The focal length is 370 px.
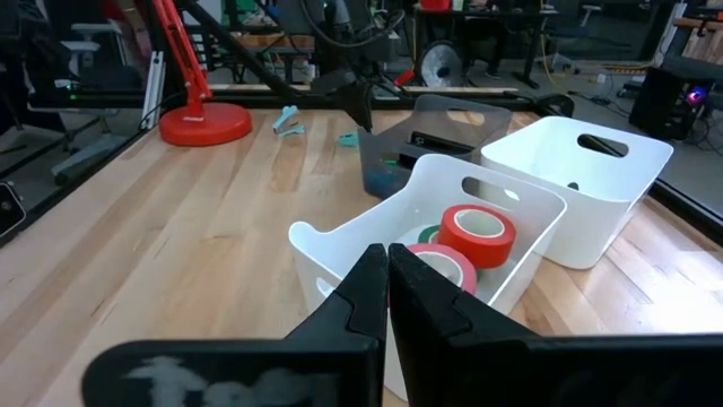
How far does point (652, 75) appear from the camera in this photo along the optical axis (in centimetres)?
277.7

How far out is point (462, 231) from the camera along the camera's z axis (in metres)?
0.288

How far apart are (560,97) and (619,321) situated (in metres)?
0.550

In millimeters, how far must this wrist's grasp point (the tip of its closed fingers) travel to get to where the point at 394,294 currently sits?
18

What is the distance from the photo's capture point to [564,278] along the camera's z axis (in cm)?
33.7

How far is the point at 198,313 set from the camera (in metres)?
0.291

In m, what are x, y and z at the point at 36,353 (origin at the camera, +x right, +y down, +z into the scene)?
(-0.228, 0.105, 0.257)

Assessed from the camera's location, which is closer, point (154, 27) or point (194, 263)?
point (194, 263)

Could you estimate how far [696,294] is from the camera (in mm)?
321

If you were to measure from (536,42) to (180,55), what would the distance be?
4.167m

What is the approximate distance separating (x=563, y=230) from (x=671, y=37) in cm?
397.1

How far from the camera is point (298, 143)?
589 mm

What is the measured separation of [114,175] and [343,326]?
53.1 cm

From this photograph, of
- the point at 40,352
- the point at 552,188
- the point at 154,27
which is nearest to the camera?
the point at 40,352

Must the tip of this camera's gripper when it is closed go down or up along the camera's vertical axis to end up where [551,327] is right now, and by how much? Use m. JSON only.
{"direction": "down", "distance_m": 0.078}

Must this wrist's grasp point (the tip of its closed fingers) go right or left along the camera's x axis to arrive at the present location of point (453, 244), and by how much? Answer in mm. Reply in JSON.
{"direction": "right", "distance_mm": 63}

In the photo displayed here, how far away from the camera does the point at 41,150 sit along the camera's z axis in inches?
94.35

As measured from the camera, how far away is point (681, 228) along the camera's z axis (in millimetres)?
408

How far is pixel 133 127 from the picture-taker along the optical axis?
688mm

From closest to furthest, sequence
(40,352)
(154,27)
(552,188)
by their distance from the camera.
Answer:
(40,352) → (552,188) → (154,27)

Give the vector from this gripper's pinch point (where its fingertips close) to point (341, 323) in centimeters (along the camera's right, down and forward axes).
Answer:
(-1.4, 0.2, -4.6)

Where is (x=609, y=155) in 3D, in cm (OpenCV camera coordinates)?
(30.7, -6.1, 44.8)

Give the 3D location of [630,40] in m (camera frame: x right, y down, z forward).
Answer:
(3.064, -1.864, 4.108)

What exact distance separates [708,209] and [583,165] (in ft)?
0.448

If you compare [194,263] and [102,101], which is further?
[102,101]

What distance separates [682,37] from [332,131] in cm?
381.7

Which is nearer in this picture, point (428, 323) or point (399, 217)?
point (428, 323)
